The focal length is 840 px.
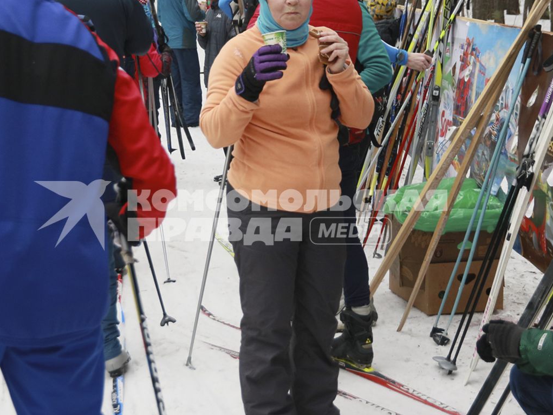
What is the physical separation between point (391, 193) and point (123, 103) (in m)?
3.74

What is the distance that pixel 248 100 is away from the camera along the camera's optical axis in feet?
9.52

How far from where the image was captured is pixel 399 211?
4.92m

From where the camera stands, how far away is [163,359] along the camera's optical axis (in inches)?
167

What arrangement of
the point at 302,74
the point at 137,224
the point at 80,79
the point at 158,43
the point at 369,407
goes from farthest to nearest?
the point at 158,43 > the point at 369,407 > the point at 302,74 > the point at 137,224 > the point at 80,79

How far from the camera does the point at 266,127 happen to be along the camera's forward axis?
310cm

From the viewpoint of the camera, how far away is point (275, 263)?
3136 mm

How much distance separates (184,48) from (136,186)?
793 cm

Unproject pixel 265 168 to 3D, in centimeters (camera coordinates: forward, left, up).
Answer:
(311, 4, 14)

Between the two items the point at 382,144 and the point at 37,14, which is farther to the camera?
the point at 382,144

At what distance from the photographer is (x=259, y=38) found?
3.11m

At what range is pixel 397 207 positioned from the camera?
16.3ft

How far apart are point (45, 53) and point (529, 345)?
5.57ft

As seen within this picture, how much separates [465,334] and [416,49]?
8.50 ft

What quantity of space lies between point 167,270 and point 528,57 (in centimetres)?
258

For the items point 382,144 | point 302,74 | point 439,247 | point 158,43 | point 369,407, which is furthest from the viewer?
point 158,43

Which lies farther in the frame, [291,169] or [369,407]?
[369,407]

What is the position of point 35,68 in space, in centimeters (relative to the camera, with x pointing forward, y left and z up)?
(188, 54, 31)

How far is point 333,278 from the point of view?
3270 mm

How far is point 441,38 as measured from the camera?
18.4 ft

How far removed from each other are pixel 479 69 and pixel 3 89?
4.57 m

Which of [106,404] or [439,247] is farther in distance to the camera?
[439,247]

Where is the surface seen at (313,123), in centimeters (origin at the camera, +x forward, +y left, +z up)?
(311, -13, 31)
